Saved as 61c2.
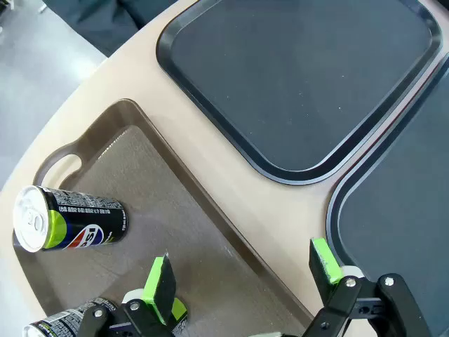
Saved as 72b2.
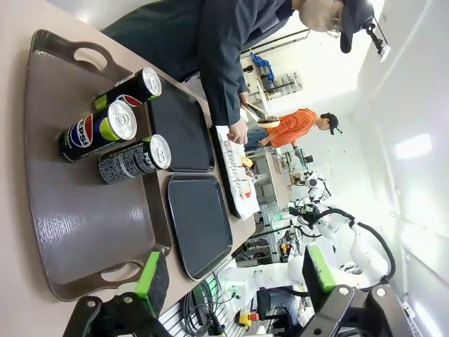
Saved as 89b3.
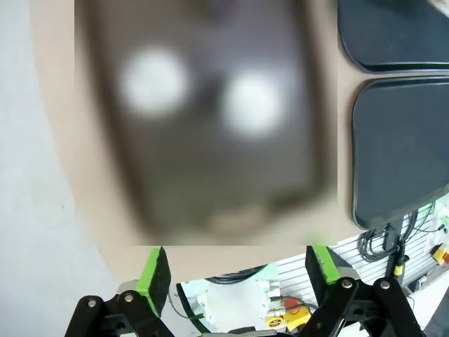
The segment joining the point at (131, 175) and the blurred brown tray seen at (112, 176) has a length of 28 millimeters.
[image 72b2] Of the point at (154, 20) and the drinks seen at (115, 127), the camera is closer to the drinks seen at (115, 127).
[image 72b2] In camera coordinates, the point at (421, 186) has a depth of 2777 millimeters.
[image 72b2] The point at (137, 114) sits 512 millimeters from the camera.
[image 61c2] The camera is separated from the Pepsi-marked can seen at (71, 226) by 169 millimeters.
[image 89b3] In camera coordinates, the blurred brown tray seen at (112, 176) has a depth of 329 millimeters.
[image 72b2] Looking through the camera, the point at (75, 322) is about 72 millimeters away.
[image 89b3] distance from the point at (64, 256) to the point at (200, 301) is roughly 770 millimeters
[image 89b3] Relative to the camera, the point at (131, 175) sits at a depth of 332 millimeters.
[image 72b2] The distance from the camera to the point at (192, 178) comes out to 700 millimeters.
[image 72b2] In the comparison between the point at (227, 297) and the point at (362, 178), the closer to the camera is the point at (227, 297).
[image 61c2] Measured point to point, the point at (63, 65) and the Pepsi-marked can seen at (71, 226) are 1364 millimeters apart.
